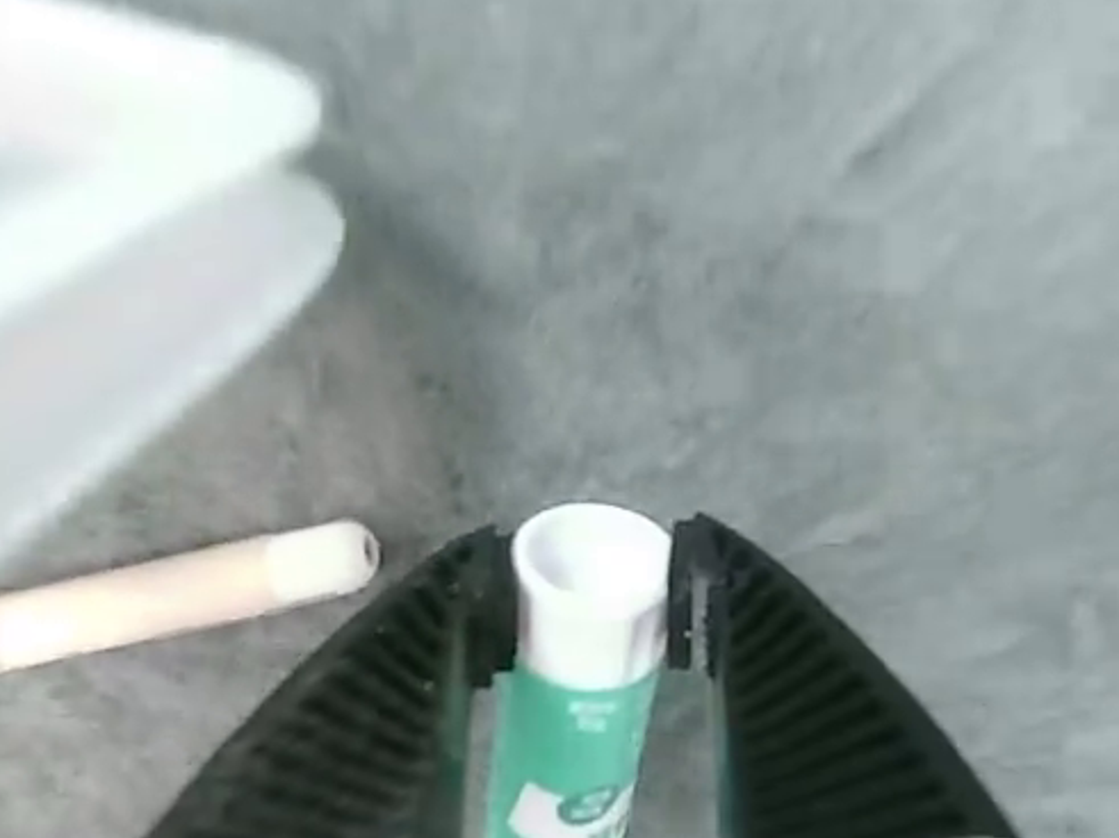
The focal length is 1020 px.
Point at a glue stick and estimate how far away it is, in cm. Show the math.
Location: (580, 768)
Opposite edges: (492, 737), (641, 758)
Apparent size = √((641 - 492)² + (758 - 737)²) = 150 px
Physical size ≈ 2.0 cm
Depth = focal length × physical size / apparent size = 1020 × 2.0 / 150 = 13.6 cm
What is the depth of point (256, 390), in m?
0.16
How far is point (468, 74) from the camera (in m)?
0.14
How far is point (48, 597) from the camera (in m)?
0.16
